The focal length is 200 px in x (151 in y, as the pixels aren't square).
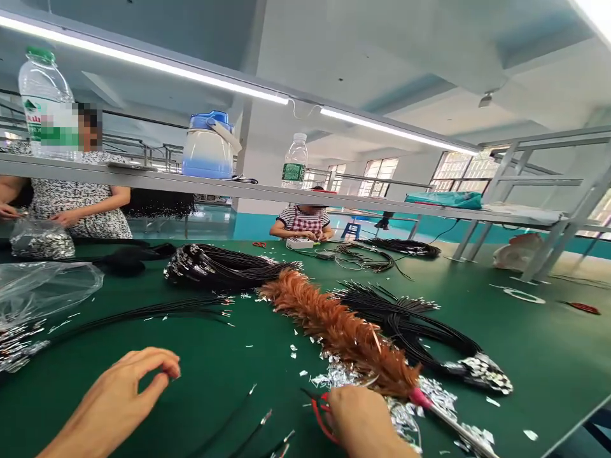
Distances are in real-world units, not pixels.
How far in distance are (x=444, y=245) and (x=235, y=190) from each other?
6.762ft

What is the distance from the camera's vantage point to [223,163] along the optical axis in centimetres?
45.6

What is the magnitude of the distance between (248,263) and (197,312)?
362mm

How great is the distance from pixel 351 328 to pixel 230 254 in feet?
1.884

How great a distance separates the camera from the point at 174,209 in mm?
1707

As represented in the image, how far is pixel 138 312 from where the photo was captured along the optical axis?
1.537 ft

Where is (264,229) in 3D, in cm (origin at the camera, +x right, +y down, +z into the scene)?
(-54.7, 1.0, 252.7)

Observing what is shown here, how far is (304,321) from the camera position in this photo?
1.706ft

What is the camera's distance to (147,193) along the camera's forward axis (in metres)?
1.451

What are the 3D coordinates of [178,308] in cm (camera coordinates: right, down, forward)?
(-35.3, 29.2, 50.9)

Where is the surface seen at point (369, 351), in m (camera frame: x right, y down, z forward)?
(0.129, 0.339, 0.440)

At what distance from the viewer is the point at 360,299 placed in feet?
2.352

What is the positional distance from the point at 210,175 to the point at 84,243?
5.171 feet

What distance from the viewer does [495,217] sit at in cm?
93.9

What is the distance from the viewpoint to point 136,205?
156.7 cm

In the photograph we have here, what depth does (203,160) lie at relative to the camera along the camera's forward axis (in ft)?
1.430
